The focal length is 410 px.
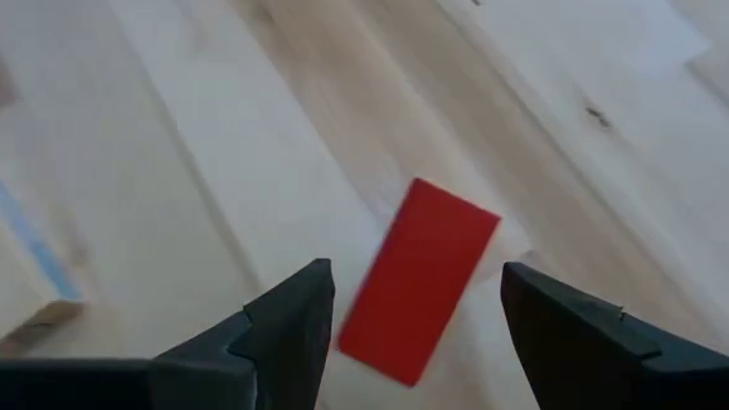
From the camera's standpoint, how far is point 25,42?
0.173 meters

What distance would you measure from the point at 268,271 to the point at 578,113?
134 mm

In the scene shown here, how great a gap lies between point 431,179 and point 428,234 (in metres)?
0.033

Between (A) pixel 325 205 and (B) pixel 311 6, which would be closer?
(A) pixel 325 205

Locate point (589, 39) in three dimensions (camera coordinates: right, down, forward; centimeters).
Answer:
(9.9, -7.2, 17.5)

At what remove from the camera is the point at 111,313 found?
0.135 metres

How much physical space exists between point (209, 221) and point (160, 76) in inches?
2.61

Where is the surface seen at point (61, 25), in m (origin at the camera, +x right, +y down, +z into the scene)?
(-0.124, -0.073, 0.176)

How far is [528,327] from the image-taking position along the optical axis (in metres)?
0.090

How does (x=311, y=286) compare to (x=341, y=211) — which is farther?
(x=341, y=211)

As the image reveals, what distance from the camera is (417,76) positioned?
0.551 feet

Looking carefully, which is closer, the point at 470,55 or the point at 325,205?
the point at 325,205

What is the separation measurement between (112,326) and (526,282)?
0.126m

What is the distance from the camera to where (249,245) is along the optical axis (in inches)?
5.63

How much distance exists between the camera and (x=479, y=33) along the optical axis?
0.576ft

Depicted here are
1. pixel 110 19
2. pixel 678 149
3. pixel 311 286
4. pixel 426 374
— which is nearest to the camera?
pixel 311 286

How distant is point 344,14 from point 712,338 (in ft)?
0.607

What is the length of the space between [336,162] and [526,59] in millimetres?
93

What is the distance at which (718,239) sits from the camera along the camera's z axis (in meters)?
0.143

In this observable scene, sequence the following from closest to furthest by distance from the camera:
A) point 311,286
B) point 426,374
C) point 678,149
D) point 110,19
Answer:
1. point 311,286
2. point 426,374
3. point 678,149
4. point 110,19

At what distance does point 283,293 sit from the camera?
0.276 ft

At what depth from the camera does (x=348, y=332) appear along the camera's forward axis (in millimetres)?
129

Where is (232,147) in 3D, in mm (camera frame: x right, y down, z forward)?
(-49, -21, 156)
